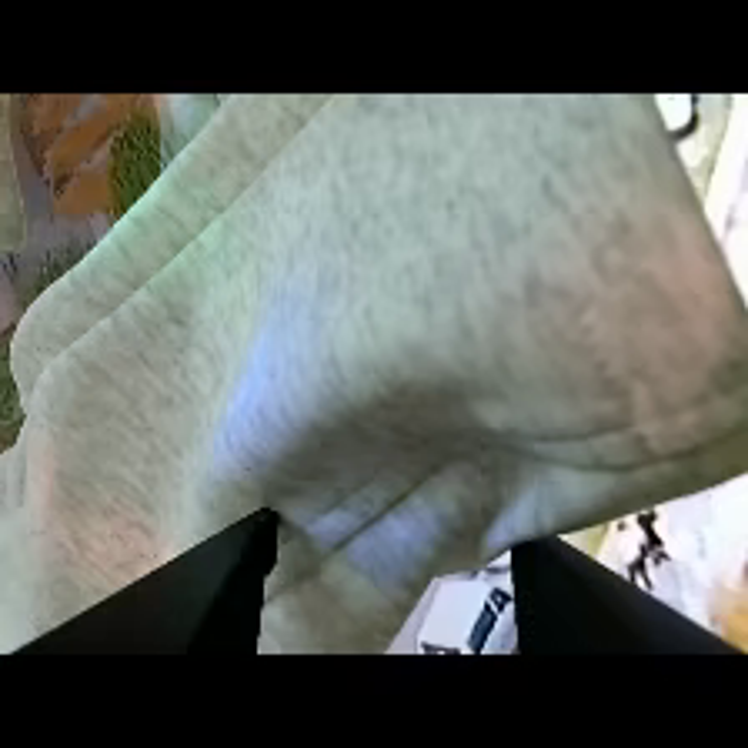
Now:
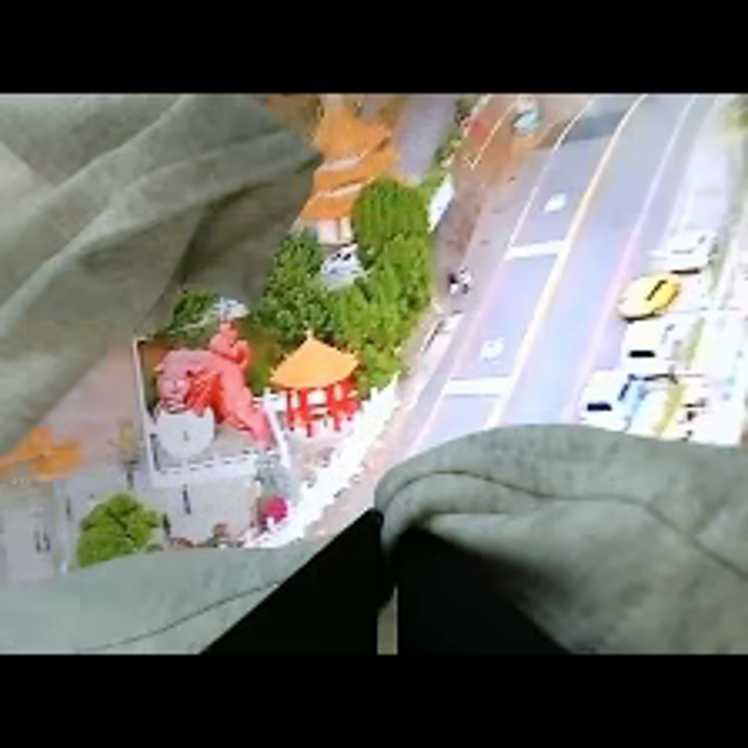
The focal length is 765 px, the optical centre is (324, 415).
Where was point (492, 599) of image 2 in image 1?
on the gripper
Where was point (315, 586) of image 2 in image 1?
on the gripper
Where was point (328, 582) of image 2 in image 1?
on the gripper
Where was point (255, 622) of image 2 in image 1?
on the gripper
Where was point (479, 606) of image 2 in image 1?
on the gripper
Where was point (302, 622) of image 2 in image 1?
on the gripper
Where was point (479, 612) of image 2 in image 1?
on the gripper
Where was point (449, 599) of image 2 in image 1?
on the gripper
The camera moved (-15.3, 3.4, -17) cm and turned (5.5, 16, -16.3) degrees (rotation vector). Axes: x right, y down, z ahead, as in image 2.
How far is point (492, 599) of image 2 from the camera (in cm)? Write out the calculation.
In image 1: it moves with the camera, so can't triangulate
Estimated depth ≈ 12.0 cm
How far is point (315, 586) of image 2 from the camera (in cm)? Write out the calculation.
In image 1: it moves with the camera, so can't triangulate
Estimated depth ≈ 12.4 cm
